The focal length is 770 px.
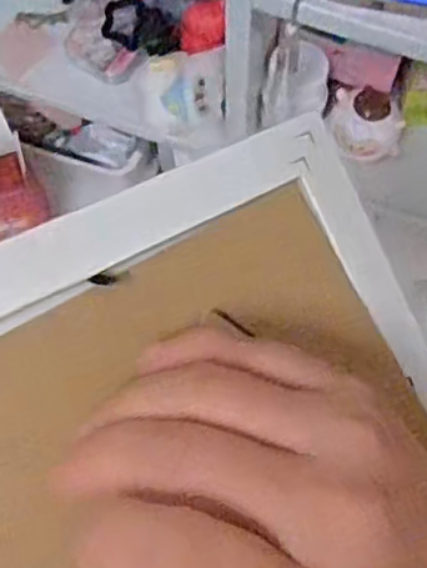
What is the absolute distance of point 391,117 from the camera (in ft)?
2.41

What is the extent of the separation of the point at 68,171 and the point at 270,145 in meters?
0.85

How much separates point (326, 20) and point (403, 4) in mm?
53

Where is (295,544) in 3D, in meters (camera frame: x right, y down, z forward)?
(0.016, 0.052, 0.151)

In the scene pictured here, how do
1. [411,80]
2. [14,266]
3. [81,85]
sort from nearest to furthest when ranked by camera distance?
1. [14,266]
2. [411,80]
3. [81,85]

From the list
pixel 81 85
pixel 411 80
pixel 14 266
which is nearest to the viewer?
pixel 14 266

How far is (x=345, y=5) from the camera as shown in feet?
1.80

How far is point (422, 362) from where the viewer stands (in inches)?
10.39

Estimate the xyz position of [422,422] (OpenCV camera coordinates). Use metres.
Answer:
(0.070, 0.046, 0.254)

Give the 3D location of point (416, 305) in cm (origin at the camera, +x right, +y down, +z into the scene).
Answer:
(29.4, 3.2, 111.4)

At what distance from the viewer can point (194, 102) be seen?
776 mm

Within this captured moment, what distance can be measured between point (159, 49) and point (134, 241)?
60.8 cm

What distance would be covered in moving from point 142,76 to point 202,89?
83mm

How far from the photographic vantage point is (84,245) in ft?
0.74

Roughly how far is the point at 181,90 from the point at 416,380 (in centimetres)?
57.0

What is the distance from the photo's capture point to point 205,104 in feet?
2.53

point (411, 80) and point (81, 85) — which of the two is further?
point (81, 85)

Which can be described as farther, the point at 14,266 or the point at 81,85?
the point at 81,85

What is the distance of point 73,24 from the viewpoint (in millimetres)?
837

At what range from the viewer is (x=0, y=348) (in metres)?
0.20

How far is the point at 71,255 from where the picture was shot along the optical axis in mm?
222

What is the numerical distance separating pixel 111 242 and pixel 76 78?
679 mm
